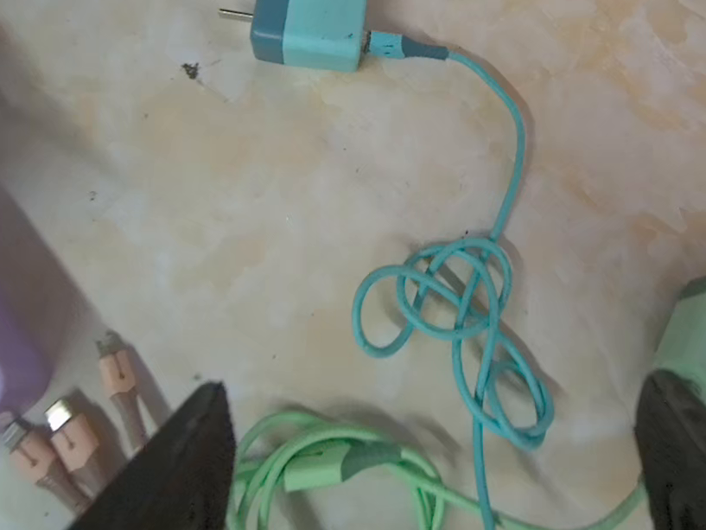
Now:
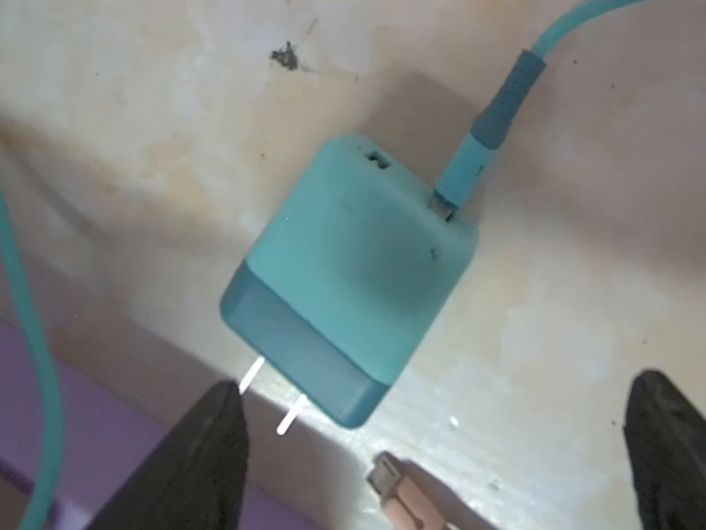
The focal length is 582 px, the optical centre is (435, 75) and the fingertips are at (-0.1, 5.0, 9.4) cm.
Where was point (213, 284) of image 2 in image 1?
[67, 174]
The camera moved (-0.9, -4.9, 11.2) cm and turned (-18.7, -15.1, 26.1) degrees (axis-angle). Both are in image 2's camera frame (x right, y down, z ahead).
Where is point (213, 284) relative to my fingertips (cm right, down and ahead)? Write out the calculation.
Match in image 1: (67, 174)
Lens distortion: small
With the camera's turn undone = (67, 174) rotated by (18.7, 15.1, -26.1) degrees = (288, 87)
Disparity in y = 87 − 284 = -197 px
Pixels from centre = 87 − 75 = 12 px
Depth = (focal length × move down − pixels from centre × move ahead) ÷ disparity = (582 × (-4.9) − 12 × 11.2) ÷ (-197) = (-2851.8 − 134.4) ÷ (-197) = -2986.2 ÷ (-197) = 15.2 cm
Right of the camera ≈ -5.8 cm
Down from the camera ≈ 5.1 cm
From the fingertips = (right, down, depth) − fingertips = (-5.8, 5.1, 15.2) − (-0.1, 5.0, 9.4) = (-5.7, 0.1, 5.8) cm
Between the fingers? no
